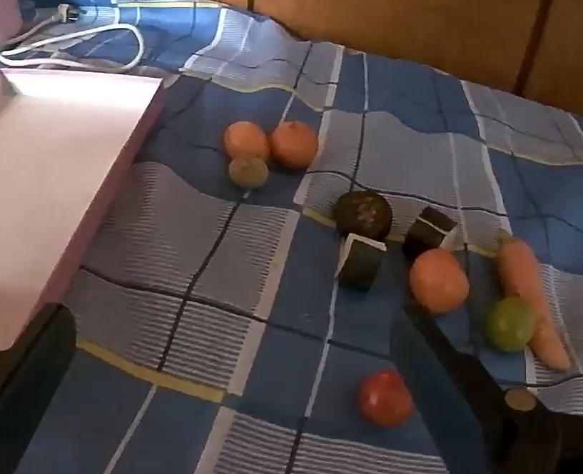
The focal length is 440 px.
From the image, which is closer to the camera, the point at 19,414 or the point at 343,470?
the point at 19,414

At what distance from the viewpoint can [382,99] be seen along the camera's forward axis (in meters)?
0.444

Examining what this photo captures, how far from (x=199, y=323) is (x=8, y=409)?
161 millimetres

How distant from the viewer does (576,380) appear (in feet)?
0.752

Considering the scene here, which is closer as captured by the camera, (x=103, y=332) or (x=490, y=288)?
(x=103, y=332)

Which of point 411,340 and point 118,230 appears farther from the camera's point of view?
point 118,230

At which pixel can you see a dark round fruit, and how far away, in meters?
(364, 213), 0.297 meters

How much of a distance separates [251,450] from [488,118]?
0.423 meters

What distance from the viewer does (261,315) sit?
23.6cm

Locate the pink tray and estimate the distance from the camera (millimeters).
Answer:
(127, 153), 302 millimeters

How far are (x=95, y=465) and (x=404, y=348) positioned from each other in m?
0.157

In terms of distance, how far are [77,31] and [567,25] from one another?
2.244 feet

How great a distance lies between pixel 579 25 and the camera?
45.3 centimetres

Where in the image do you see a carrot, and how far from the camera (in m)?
(530,299), 0.259 m

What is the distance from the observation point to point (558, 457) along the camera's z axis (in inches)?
2.38

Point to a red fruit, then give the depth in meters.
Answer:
(385, 397), 0.203 meters

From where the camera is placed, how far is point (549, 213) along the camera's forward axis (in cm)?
34.5

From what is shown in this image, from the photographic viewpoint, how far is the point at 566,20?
1.490 ft

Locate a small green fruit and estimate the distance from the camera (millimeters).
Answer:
(248,172), 319 millimeters

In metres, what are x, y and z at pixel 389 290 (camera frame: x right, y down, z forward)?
(0.063, 0.035, 0.278)

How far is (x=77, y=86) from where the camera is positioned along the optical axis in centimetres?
37.0

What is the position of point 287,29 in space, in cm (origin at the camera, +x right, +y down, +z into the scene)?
(0.0, -27.9, 55.0)
